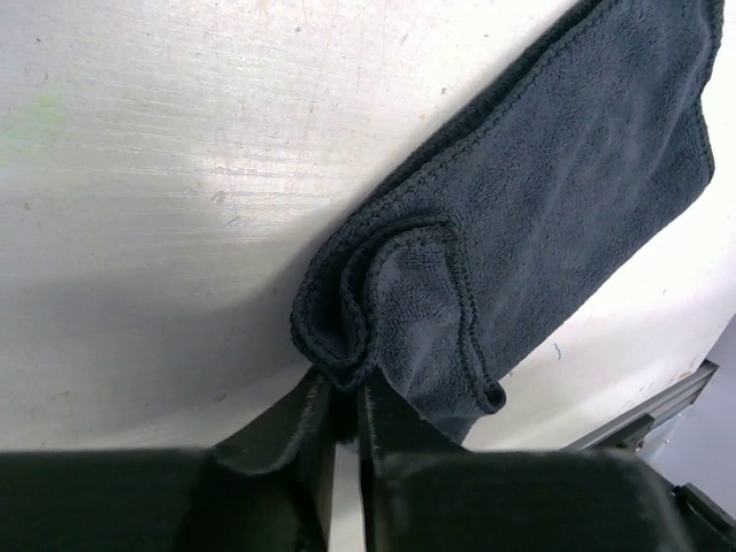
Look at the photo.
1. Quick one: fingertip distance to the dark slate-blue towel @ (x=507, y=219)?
0.078 meters
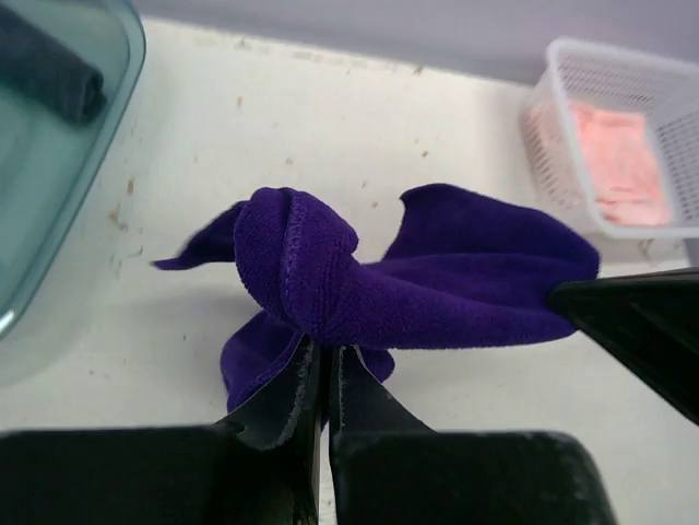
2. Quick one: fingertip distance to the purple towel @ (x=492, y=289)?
0.093 meters
